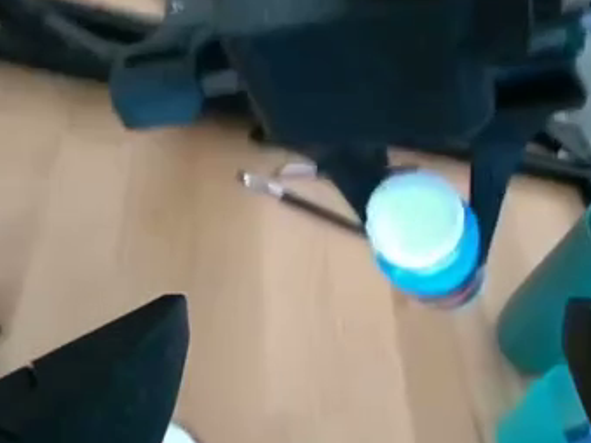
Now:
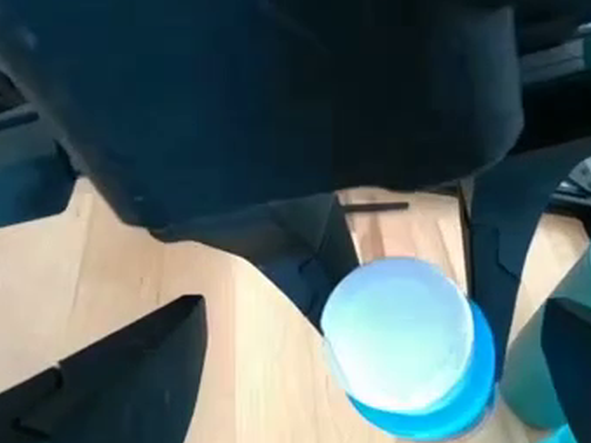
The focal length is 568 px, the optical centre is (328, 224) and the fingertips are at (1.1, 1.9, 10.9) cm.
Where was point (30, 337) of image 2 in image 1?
[85, 269]
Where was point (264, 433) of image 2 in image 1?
[289, 361]
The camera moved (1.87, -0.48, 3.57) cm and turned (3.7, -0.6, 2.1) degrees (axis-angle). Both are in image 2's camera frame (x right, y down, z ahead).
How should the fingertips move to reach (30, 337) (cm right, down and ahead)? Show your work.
Match in image 1: (85, 269)
Lens distortion: small
Corrected for the turn = (85, 269) rotated by (-3.7, 0.6, -2.1) degrees = (93, 315)
Parallax in x = 93 - 30 = 63 px
Pixels from centre = 93 - 328 = -235 px
Depth = (focal length * move right - pixels from centre * move ahead) / parallax = (568 * 1.87 - (-235) * 3.57) / 63 = (1062.16 - (-838.95)) / 63 = 1901.11 / 63 = 30.2 cm
Right of the camera ≈ -16.0 cm
Down from the camera ≈ 6.1 cm
Offset = (right, down, depth) - fingertips = (-16.0, 6.1, 30.2) - (1.1, 1.9, 10.9) = (-17.1, 4.2, 19.3) cm
Between the fingers? no
